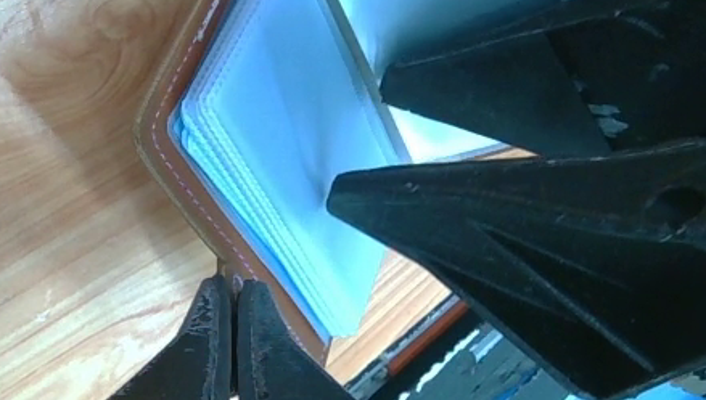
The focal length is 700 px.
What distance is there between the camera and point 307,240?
6.87 inches

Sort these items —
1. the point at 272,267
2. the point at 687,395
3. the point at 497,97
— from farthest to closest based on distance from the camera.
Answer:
the point at 687,395 → the point at 497,97 → the point at 272,267

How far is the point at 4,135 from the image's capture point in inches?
5.62

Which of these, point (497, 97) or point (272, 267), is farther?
point (497, 97)

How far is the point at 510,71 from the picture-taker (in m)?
0.18

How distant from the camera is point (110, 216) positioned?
0.556 feet

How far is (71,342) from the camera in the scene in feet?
0.57

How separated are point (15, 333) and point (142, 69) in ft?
0.24

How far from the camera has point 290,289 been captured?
0.577 ft

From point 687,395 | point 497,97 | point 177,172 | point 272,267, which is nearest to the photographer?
point 177,172

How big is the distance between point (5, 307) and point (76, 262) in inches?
0.79

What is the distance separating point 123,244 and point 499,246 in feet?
0.30

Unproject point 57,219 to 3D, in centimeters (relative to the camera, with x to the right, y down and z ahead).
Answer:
(-7.1, 0.5, 15.9)

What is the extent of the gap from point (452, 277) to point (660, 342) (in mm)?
46

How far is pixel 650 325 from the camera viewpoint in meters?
0.15

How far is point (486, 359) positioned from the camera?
346 mm

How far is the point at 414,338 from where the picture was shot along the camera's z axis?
0.30 m

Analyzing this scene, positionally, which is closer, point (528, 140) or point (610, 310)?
point (610, 310)

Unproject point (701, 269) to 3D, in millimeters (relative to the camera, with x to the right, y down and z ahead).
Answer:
(64, 13, 140)

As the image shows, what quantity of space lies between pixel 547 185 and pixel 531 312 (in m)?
0.04

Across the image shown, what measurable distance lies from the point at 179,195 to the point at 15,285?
52 mm

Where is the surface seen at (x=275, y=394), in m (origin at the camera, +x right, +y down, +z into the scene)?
(-0.010, 0.024, 0.085)
